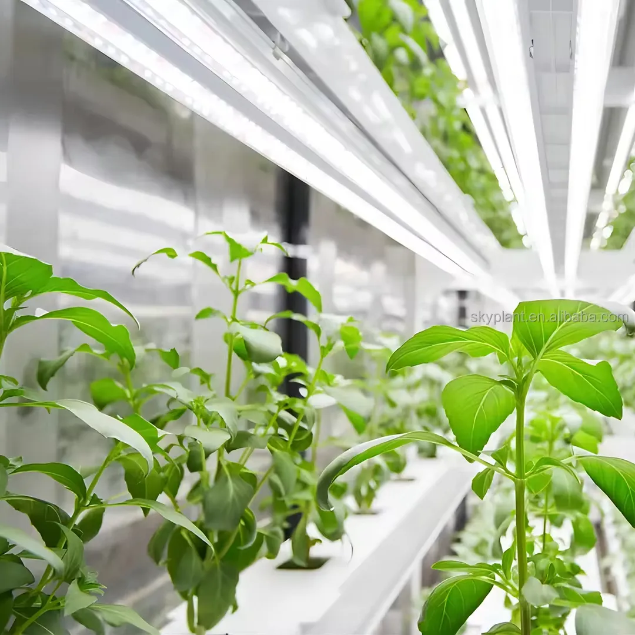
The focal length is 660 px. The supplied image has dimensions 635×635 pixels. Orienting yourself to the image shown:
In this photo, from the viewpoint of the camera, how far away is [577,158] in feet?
3.64

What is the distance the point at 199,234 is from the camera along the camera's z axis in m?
1.51

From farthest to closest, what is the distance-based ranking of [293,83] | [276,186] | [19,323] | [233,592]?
[276,186] > [233,592] > [293,83] > [19,323]

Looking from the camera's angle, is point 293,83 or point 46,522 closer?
point 46,522

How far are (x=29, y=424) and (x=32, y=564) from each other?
20 centimetres

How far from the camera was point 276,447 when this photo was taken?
1155mm

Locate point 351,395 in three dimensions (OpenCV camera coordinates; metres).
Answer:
(0.06, 0.14, 1.16)

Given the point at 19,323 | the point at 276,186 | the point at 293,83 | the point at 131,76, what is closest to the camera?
the point at 19,323

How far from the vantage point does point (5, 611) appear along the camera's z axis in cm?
65

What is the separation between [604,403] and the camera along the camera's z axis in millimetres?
722

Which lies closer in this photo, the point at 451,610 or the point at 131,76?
the point at 451,610

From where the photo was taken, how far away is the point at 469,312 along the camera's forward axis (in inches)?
88.9

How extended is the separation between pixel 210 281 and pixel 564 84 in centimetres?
90

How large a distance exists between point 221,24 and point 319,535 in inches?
59.2

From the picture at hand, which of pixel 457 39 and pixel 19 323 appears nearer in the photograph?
pixel 19 323

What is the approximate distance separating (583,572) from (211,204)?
109 centimetres

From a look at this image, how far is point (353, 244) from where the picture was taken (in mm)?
2486

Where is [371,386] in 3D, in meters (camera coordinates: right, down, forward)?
(0.15, 0.20, 1.89)

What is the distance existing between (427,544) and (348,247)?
3.58 ft

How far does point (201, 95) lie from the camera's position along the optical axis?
2.65 feet

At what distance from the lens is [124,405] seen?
1.17 metres

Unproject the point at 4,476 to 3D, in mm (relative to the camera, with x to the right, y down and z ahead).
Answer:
(-284, 144, 603)

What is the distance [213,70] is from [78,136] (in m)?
0.41
